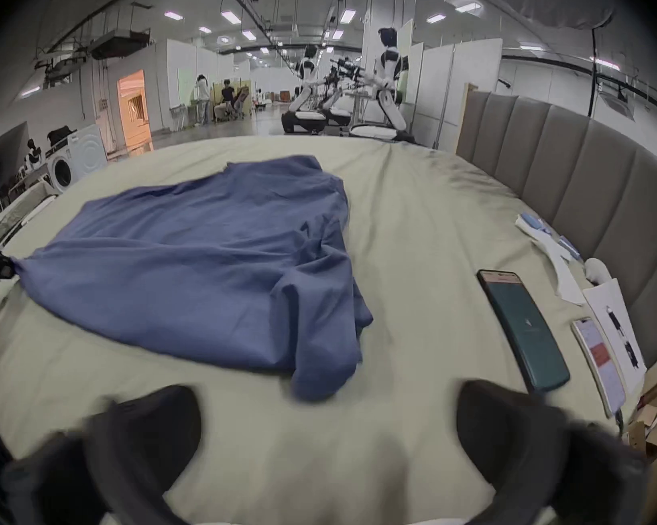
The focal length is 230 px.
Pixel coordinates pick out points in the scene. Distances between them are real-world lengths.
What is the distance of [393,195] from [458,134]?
2.791 ft

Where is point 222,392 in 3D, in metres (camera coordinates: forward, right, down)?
(0.128, -0.073, 0.087)

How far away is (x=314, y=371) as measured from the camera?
0.419ft

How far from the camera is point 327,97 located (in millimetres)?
4163

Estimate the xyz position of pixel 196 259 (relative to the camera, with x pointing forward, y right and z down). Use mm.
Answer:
(210, -135, -5)

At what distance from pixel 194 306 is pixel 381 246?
0.696ft

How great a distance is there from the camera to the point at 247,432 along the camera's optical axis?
0.11 m

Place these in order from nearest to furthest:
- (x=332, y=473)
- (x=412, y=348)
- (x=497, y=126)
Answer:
(x=332, y=473) < (x=412, y=348) < (x=497, y=126)

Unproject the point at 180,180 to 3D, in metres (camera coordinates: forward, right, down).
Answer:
(0.432, -0.337, -0.194)

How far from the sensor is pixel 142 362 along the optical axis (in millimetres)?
131

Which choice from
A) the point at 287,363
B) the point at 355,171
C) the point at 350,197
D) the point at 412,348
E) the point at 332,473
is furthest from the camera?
the point at 355,171

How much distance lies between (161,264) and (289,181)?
0.767 feet

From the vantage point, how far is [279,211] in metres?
0.30

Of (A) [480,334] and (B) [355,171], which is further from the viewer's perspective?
(B) [355,171]

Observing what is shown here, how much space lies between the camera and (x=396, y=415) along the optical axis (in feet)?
0.41

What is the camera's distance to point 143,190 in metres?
0.36

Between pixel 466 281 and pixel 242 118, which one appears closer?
pixel 466 281

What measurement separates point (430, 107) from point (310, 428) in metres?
4.07

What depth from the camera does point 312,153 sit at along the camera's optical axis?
0.61 metres

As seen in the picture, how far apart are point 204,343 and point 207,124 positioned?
7688 mm

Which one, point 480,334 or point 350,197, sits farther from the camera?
point 350,197

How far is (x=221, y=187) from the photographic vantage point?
1.174 feet

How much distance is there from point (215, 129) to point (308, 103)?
108.35 inches
